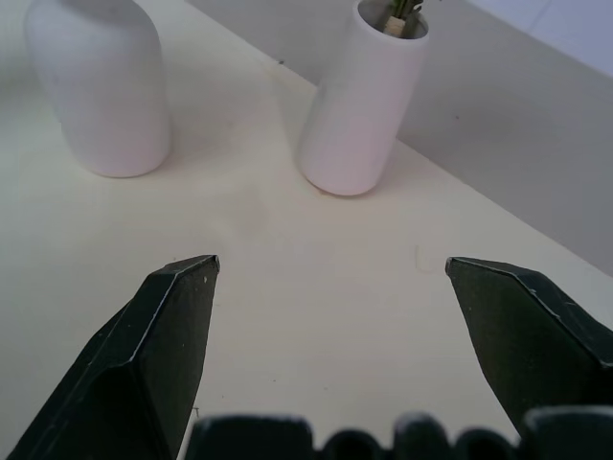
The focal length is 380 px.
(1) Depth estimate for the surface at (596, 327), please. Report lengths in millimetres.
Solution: 63 millimetres.
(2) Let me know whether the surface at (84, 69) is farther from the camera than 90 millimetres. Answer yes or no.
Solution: Yes.
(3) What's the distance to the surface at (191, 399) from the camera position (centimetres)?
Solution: 7.7 centimetres.
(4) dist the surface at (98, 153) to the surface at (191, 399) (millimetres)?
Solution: 256 millimetres.
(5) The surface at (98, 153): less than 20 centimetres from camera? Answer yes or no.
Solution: No.
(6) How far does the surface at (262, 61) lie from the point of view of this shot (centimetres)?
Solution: 43.3 centimetres.
